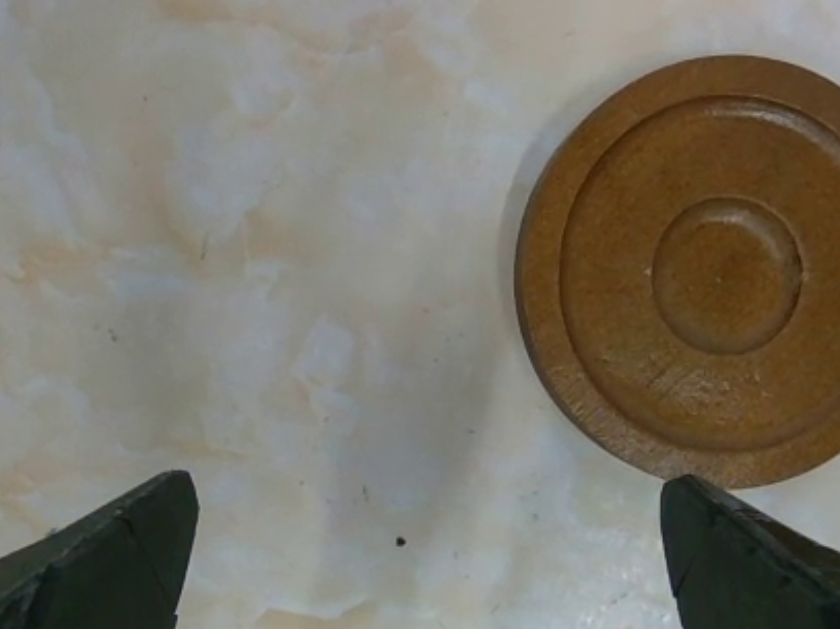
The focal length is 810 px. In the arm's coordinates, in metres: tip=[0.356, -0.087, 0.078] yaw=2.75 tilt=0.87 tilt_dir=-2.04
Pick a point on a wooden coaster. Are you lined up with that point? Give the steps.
Wooden coaster: at (723, 269)
Where the gripper would land if lowered straight down: (408, 466)
Gap right in the image ≈ 0.082 m
Gap up in the image ≈ 0.051 m
Image right, in the arm's axes = (cos(yaw), sin(yaw)) = (cos(2.75), sin(2.75)) = (-0.924, 0.382)
Image up, in the arm's axes = (-sin(yaw), cos(yaw)) = (-0.382, -0.924)
Move = gap right × image right + gap up × image up = 0.082 × (-0.924, 0.382) + 0.051 × (-0.382, -0.924) = (-0.095, -0.016) m
New position = tip + move = (0.356, -0.087) + (-0.095, -0.016) = (0.261, -0.103) m
Length of the move = √((-0.095)² + (-0.016)²) = 0.096 m
Lined up (within 0.02 m)? 0.096 ≥ 0.02, so no
